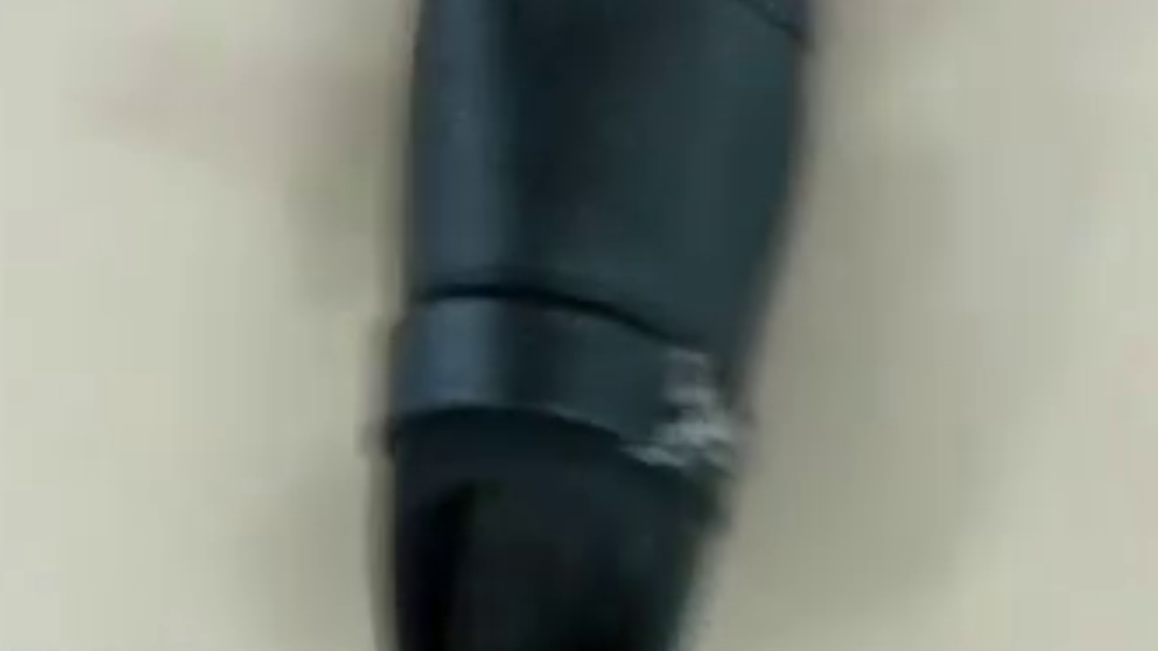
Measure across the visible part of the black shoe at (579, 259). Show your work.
Real span: about 7.6 cm
Edges: (408, 248), (771, 273)
Span in pixels = sqrt((771 - 408)^2 + (273 - 248)^2) = 364 px
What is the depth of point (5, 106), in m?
0.286
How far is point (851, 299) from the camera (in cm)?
31.5
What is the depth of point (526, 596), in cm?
26.9
